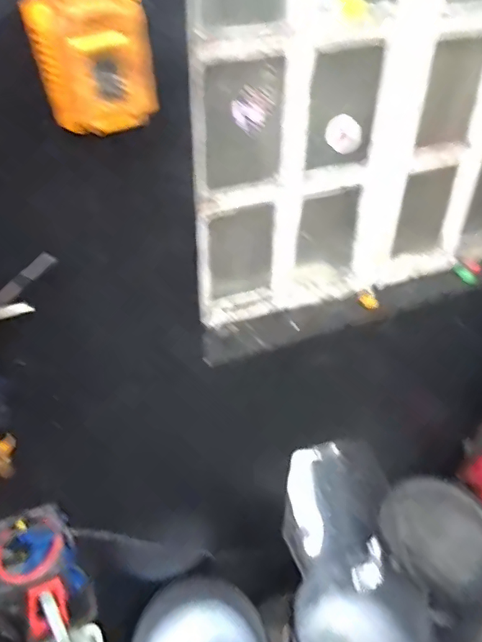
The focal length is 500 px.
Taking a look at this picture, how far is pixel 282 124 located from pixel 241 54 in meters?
0.130

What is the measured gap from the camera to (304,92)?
699mm

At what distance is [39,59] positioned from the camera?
0.422 meters

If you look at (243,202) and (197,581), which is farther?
(197,581)

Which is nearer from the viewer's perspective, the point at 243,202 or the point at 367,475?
the point at 243,202

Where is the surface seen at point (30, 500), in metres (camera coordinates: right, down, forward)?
(-0.363, 0.302, 0.879)

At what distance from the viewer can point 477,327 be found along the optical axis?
1143 mm

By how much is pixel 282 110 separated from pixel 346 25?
0.153m

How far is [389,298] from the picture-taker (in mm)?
969

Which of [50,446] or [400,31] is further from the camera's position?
[50,446]

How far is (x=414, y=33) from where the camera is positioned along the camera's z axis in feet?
2.301

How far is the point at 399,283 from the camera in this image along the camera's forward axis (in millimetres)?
975

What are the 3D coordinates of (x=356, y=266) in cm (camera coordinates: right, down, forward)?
(22.3, -11.2, 97.5)

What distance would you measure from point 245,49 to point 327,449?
87.0cm

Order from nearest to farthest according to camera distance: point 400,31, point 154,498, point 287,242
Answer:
point 400,31
point 287,242
point 154,498

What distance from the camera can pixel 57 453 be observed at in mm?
849

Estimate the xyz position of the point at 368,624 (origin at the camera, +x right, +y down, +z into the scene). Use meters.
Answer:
(0.285, 0.684, 1.272)

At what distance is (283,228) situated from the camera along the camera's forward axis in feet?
2.786

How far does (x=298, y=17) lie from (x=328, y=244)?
0.396 m

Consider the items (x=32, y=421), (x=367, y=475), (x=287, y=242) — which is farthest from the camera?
(x=367, y=475)

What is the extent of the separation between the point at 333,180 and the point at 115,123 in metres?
0.469

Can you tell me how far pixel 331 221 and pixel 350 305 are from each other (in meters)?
0.164

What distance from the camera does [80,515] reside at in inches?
37.10
